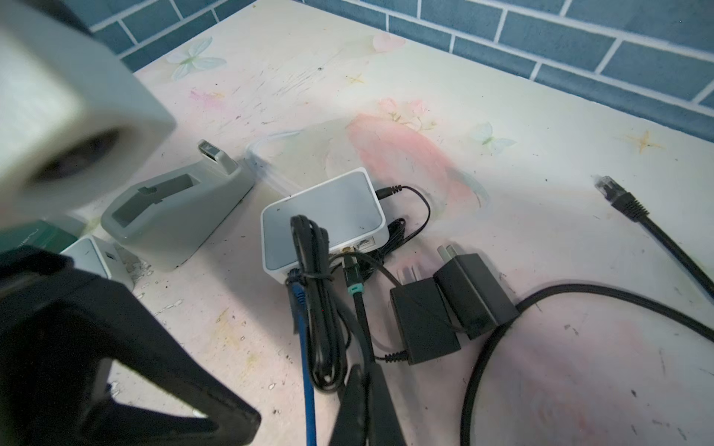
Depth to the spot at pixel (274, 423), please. 0.175 m
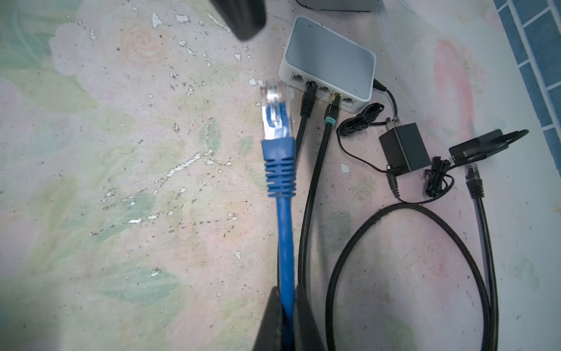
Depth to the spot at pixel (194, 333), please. 0.152 m
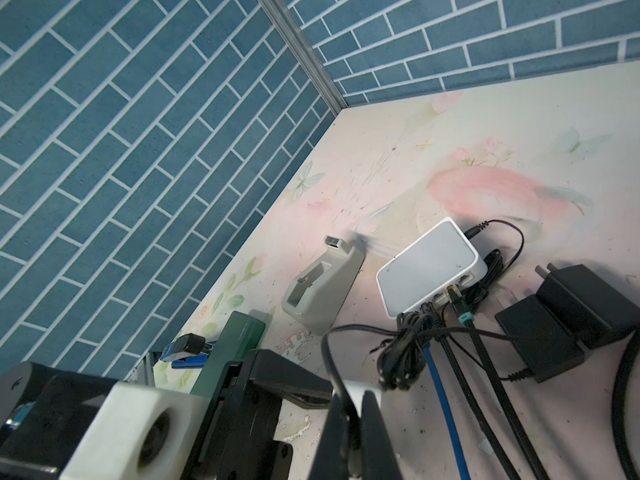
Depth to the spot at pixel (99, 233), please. 0.564 m
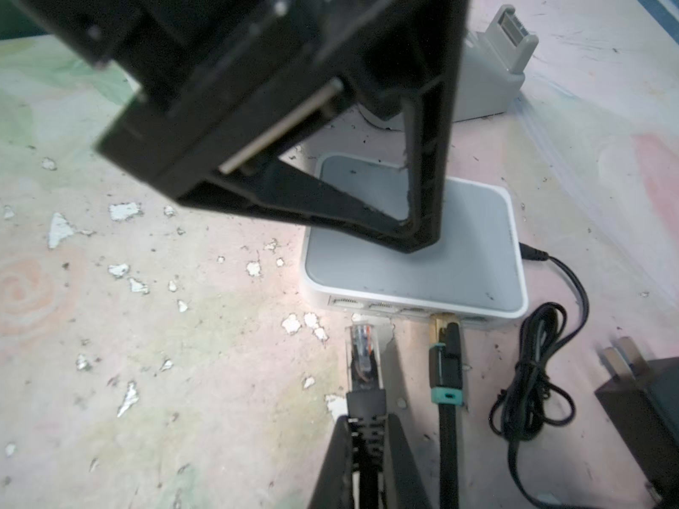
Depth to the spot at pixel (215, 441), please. 0.109 m
